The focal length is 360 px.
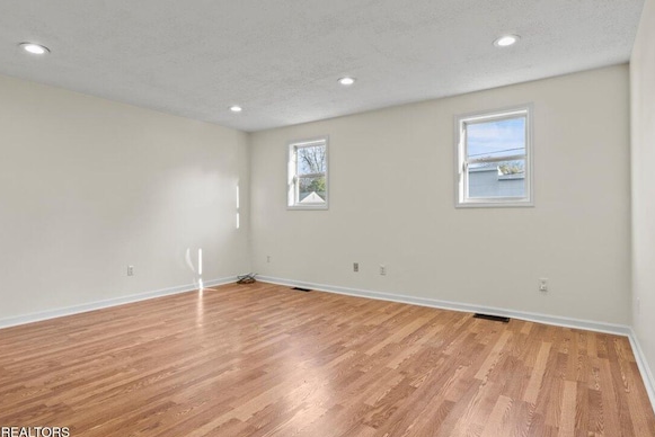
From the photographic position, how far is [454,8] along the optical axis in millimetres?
2390

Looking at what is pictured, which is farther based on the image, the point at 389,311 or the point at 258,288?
the point at 258,288

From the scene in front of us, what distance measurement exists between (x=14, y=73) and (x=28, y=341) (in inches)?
102

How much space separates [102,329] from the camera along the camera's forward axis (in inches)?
139

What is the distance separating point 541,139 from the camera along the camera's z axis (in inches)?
144

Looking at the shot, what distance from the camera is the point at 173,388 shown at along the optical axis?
7.61 ft

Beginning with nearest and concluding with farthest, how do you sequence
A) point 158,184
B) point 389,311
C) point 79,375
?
point 79,375 < point 389,311 < point 158,184

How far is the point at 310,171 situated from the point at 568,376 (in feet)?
13.7

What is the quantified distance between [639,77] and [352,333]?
3080 millimetres

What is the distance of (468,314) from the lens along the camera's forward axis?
398cm

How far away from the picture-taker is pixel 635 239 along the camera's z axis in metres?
3.00

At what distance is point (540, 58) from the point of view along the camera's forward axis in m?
3.16

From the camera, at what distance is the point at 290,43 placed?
2903 millimetres

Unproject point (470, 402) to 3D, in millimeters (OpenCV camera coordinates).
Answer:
(846, 1087, 2126)

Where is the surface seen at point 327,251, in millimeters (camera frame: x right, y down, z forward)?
(2, 491, 5328)

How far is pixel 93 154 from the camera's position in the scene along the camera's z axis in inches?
168

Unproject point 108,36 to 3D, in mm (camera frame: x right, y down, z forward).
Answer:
(-1708, -1425, 2777)

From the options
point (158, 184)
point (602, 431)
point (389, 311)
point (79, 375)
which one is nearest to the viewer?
point (602, 431)

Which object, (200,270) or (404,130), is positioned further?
(200,270)

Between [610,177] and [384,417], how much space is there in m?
3.10

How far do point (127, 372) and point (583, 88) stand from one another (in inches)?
183

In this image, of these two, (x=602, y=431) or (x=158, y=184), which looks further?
(x=158, y=184)

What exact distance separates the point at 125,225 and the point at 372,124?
11.5 feet
